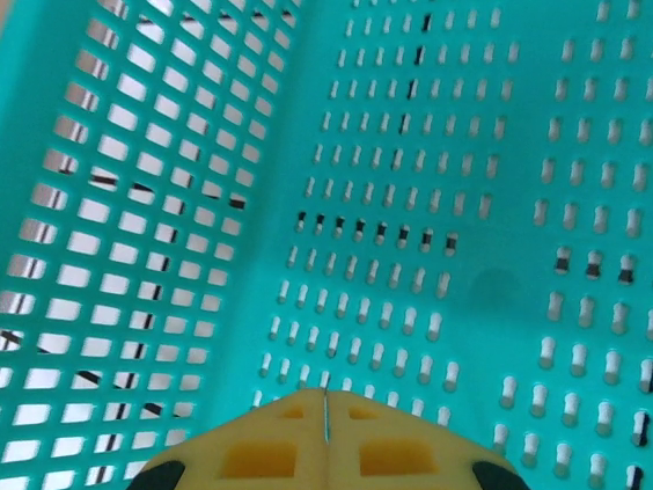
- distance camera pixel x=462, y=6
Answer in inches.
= 7.3
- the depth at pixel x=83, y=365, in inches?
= 5.7
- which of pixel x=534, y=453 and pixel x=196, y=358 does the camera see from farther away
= pixel x=196, y=358
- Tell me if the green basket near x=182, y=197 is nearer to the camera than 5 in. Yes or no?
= no
